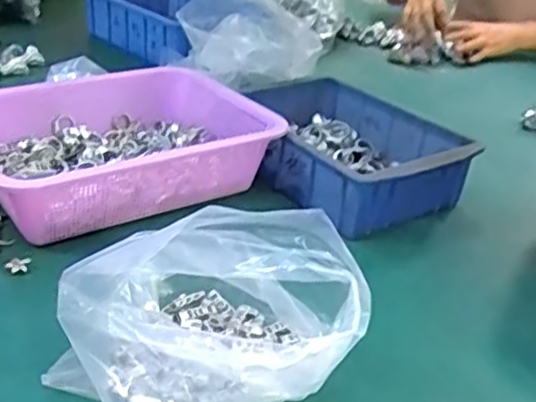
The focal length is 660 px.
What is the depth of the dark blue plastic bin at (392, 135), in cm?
72.7
